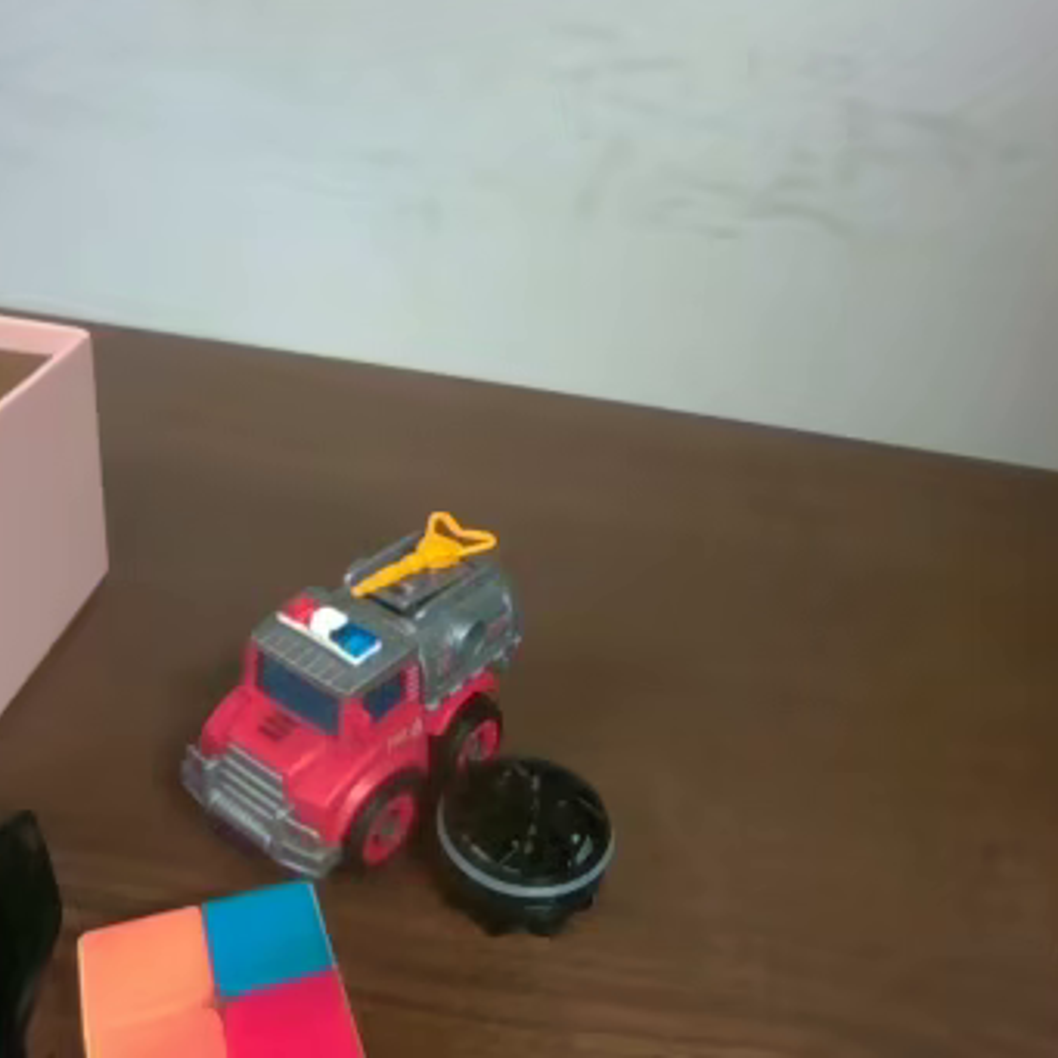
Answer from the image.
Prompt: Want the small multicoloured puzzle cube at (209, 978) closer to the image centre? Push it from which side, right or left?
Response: left

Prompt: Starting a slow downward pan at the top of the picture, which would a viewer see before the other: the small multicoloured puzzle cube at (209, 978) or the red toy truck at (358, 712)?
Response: the red toy truck

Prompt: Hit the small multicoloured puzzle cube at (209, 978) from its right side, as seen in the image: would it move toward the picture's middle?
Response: no

